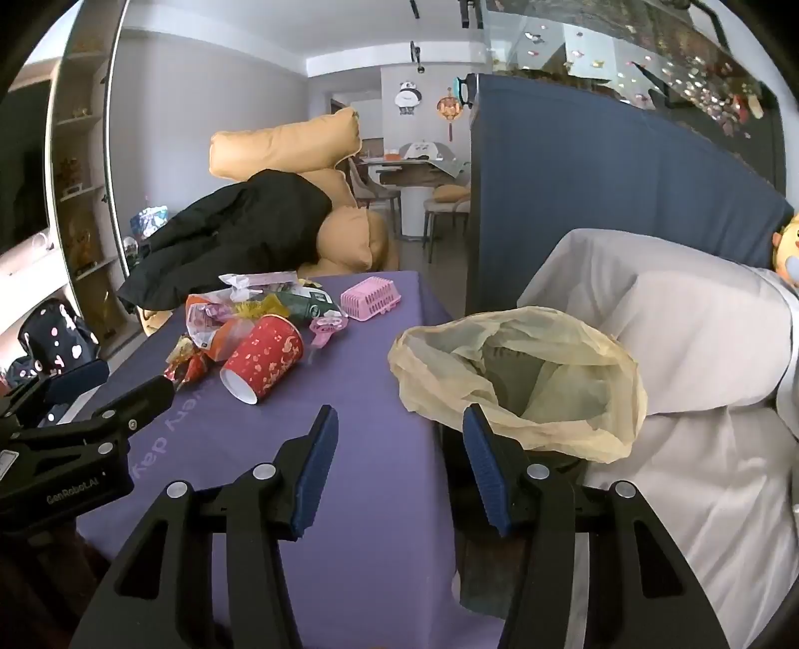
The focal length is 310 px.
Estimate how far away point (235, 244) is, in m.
0.64
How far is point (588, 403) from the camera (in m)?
0.30
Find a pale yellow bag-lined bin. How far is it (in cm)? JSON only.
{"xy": [520, 380], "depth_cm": 40.5}
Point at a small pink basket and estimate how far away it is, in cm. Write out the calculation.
Location: (371, 298)
Opposite edges: (342, 312), (395, 286)
Apparent size = sqrt((395 - 342)^2 + (312 - 286)^2) = 59 px
True size ≈ 8.7 cm
Depth = focal length * true size / apparent size = 310 * 8.7 / 59 = 45.7 cm
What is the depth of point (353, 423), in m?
0.27
